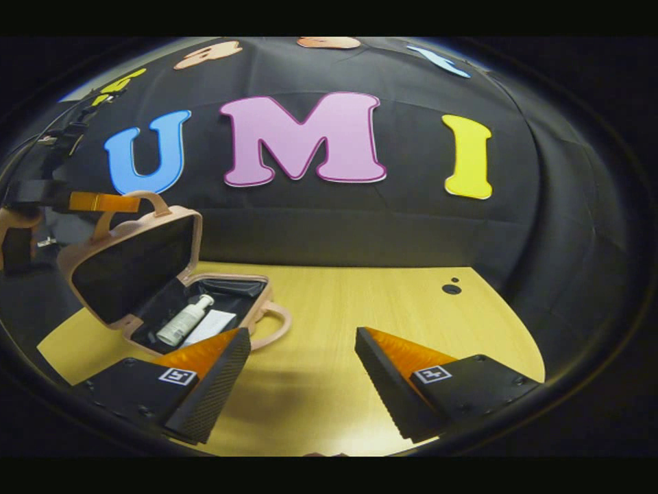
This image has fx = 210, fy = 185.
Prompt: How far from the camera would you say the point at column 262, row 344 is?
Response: 0.313 m

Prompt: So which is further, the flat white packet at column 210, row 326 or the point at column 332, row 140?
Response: the point at column 332, row 140

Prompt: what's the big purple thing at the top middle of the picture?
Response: a letter m

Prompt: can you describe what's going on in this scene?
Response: a gripper with two black and orange jaws is held over a light wooden table. an open pinkish case with a bottle and a flat white item inside sits on the left, and another gripper or device seems to be reaching in near its lid. colorful letters are stuck on a black cloth backdrop behind it all.

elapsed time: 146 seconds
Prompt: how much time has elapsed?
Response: 146 seconds

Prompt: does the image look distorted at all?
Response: yeah, it has a strong fisheye look with dark, curved edges.

